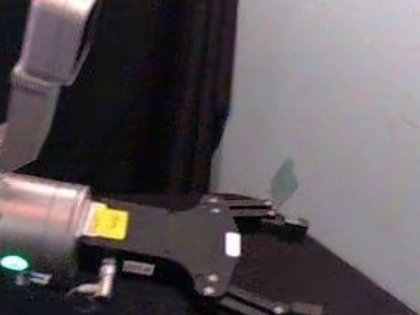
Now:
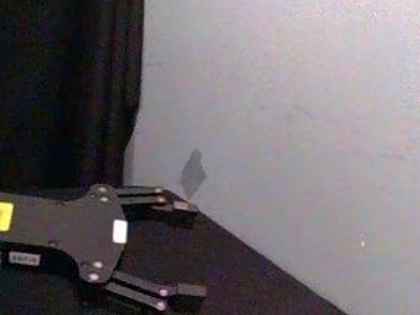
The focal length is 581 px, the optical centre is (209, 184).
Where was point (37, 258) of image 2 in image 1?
[151, 268]
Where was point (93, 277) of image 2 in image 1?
[208, 290]
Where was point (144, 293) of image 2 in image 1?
[259, 310]
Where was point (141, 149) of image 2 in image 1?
[230, 155]
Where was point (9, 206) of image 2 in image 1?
[124, 214]
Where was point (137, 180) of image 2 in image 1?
[224, 186]
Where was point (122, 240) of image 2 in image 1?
[235, 253]
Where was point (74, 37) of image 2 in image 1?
[167, 42]
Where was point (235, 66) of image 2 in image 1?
[334, 74]
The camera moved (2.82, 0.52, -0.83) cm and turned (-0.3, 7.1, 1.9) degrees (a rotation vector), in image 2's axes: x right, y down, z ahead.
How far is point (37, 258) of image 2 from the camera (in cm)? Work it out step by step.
Match in image 1: (151, 268)
Lens distortion: small
With the camera's turn undone = (151, 268) rotated by (0.3, -7.1, -1.9) degrees = (80, 270)
Shift in x = 80 - 37 = 43 px
Pixels from centre = 80 - 209 = -129 px
Depth = (focal length * move right - pixels from centre * move ahead) / shift = (581 * 2.82 - (-129) * (-0.83)) / 43 = (1638.42 - 107.07) / 43 = 1531.35 / 43 = 35.6 cm
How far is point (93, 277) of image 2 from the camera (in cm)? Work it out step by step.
Match in image 1: (208, 290)
Lens distortion: small
With the camera's turn undone = (208, 290) rotated by (0.3, -7.1, -1.9) degrees = (139, 289)
Shift in x = 139 - 93 = 46 px
Pixels from centre = 139 - 209 = -70 px
Depth = (focal length * move right - pixels from centre * move ahead) / shift = (581 * 2.82 - (-70) * (-0.83)) / 46 = (1638.42 - 58.1) / 46 = 1580.32 / 46 = 34.4 cm
